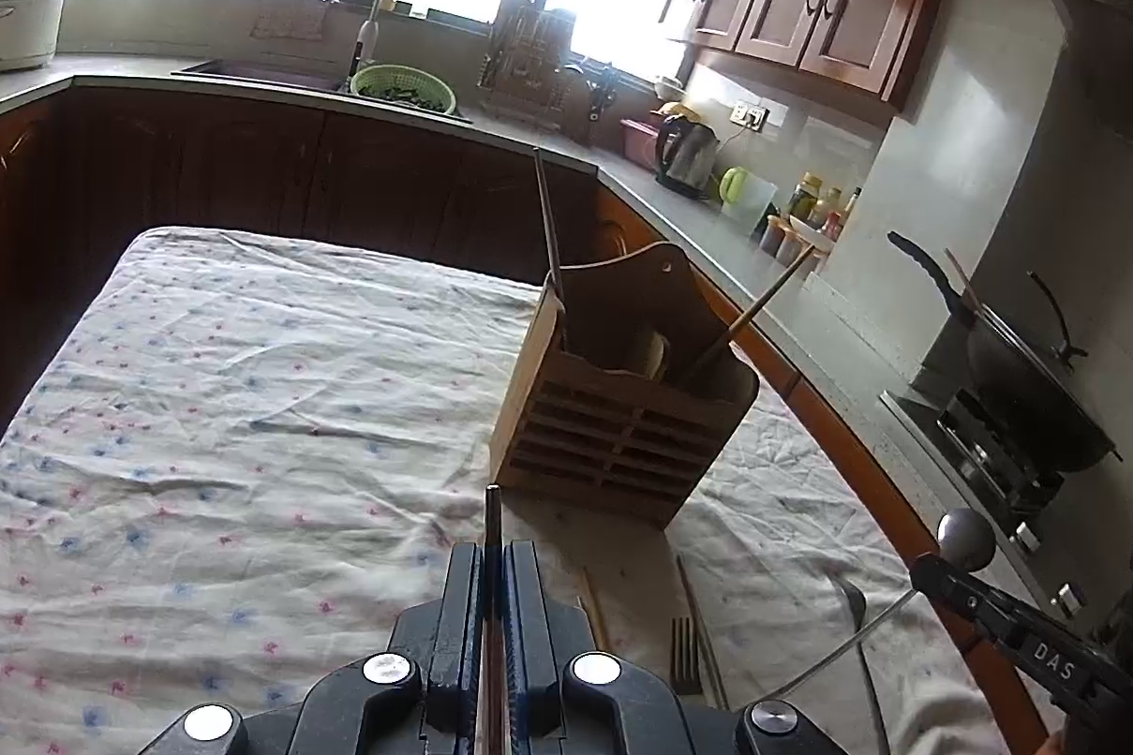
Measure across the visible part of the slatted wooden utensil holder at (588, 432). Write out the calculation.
Physical span ≈ 19.0 cm
Opposite edges: (593, 507), (679, 248)
Span in the image = √((679 − 593)² + (507 − 248)²) = 273 px
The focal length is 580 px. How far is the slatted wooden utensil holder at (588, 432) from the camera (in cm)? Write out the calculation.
Distance from the camera = focal length × physical span ÷ span in the image = 580 × 19.0 ÷ 273 = 40.4 cm
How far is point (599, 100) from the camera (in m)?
1.641
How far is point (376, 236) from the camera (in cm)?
147.4
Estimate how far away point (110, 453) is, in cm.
30.9
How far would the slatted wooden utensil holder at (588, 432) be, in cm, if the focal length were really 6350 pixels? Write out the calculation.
Distance from the camera = focal length × physical span ÷ span in the image = 6350 × 19.0 ÷ 273 = 441.9 cm
